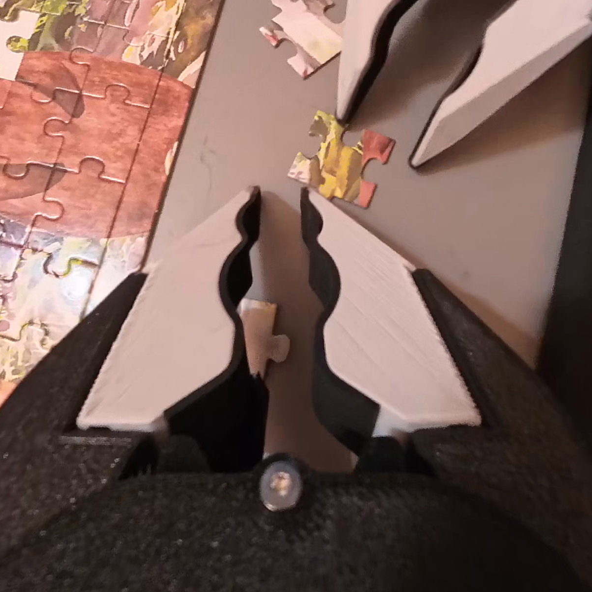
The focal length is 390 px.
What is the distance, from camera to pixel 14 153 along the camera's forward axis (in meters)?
0.154

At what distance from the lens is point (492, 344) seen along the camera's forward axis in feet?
0.261

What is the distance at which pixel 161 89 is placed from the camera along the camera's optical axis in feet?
0.505

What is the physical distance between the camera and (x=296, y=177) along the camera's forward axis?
15.3 centimetres

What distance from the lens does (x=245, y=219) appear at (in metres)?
0.111

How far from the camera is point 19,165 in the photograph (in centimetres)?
15.4

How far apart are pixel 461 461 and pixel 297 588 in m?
0.029

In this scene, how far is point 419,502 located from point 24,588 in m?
0.046

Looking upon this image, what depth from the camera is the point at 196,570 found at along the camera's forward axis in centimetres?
5.0

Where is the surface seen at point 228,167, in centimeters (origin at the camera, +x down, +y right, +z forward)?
(-5.4, -2.8, 15.4)

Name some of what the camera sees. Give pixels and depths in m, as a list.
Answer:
- partly assembled jigsaw puzzle [20, 91]: 0.154 m

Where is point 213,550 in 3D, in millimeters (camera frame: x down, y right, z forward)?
(28, -10, 51)

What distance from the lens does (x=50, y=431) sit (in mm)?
65
